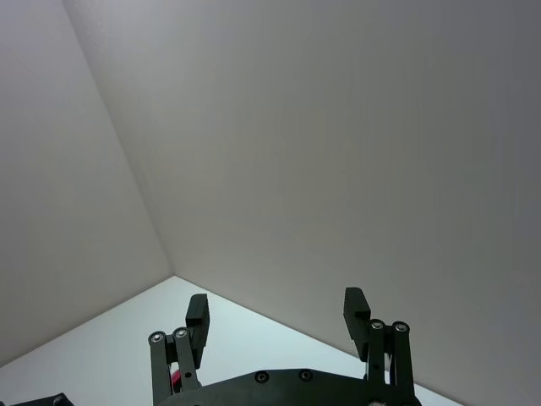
### ok so point (330, 33) and point (252, 363), which one is further away from the camera in this shot
Point (252, 363)

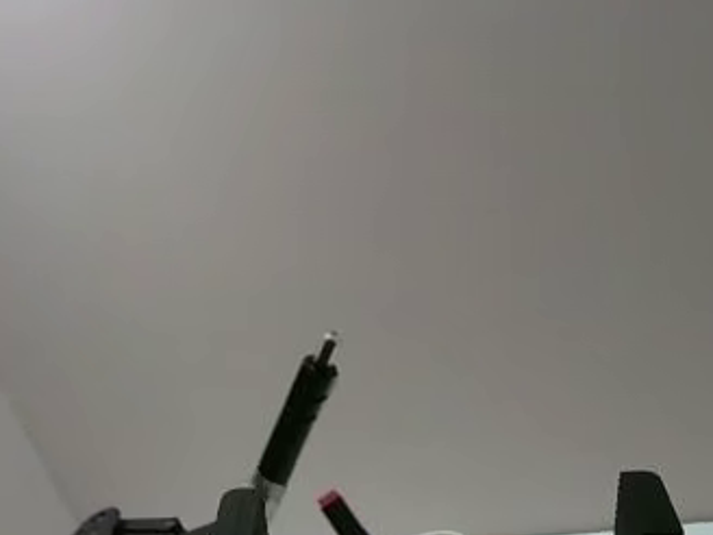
### ok so point (72, 170) and point (659, 422), which one is further away from the camera in this shot
Point (72, 170)

